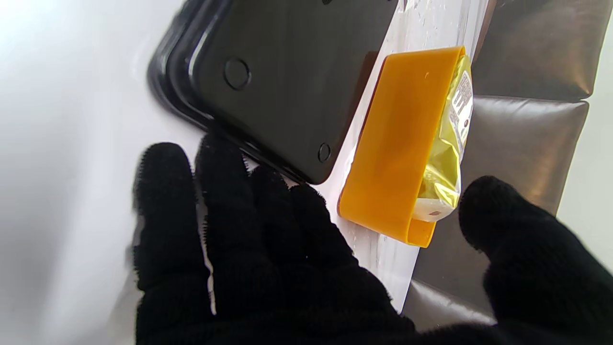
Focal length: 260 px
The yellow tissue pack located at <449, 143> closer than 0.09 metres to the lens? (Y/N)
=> N.
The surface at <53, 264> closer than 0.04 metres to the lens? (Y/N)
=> N.
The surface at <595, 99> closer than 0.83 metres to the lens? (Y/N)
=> Y.
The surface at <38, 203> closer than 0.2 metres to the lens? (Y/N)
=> Y.
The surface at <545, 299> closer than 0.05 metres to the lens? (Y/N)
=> N.
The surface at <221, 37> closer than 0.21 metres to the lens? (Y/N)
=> Y.
